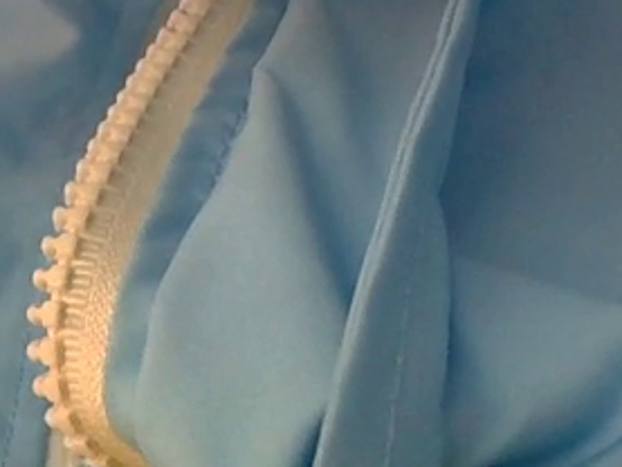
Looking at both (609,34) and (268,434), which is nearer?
(268,434)

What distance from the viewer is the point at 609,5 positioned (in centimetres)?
10.6

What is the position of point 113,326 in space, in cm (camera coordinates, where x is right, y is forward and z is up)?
(-2.2, 9.9, -1.1)

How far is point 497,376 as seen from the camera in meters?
0.089

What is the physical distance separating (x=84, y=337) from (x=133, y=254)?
11 millimetres

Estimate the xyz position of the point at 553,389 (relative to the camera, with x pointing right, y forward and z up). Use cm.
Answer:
(2.4, 8.8, -1.5)

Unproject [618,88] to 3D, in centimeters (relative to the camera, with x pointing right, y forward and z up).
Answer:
(3.5, 10.3, 1.6)

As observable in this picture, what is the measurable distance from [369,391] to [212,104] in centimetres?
4.0

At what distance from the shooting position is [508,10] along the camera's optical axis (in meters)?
0.108

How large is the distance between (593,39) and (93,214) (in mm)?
62

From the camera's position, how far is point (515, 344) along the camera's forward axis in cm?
9.1

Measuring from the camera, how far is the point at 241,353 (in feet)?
0.277

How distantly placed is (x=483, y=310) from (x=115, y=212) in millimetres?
42

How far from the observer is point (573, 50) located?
10.6 cm

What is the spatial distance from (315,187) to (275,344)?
1.7 centimetres

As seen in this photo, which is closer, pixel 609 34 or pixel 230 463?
pixel 230 463

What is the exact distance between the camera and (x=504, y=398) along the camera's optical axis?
8.8 cm

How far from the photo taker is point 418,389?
8.4 cm

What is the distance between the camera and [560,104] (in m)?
0.104
